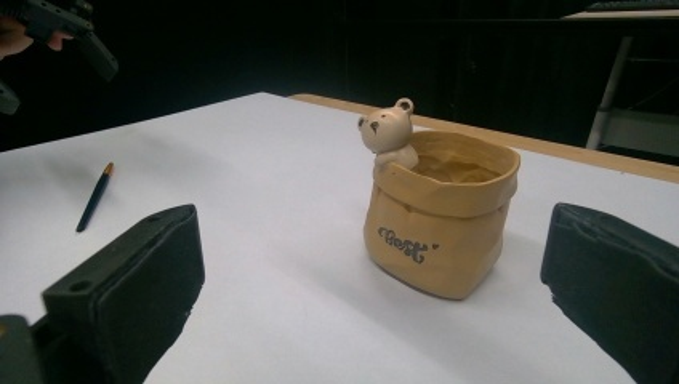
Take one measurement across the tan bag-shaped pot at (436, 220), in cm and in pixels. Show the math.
Actual size ≈ 9.6 cm
Opposite edges: (388, 272), (455, 133)
Size in pixels = √((455 - 388)² + (272 - 133)²) = 154 px
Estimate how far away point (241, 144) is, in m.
0.441
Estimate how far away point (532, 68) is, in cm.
156.5
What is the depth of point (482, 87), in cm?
162.6
